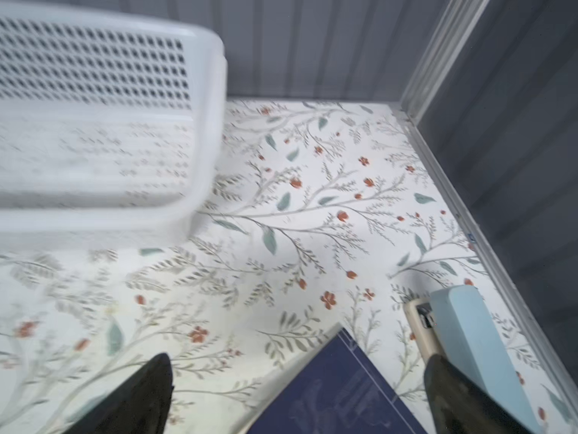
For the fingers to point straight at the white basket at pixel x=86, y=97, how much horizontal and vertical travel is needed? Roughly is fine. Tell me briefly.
11 inches left and 3 inches up.
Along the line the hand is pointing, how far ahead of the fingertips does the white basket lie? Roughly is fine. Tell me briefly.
It's 12 inches.
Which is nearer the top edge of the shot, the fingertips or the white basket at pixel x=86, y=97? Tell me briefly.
The white basket at pixel x=86, y=97 is nearer the top of the shot than the fingertips.
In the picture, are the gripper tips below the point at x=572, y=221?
Yes.
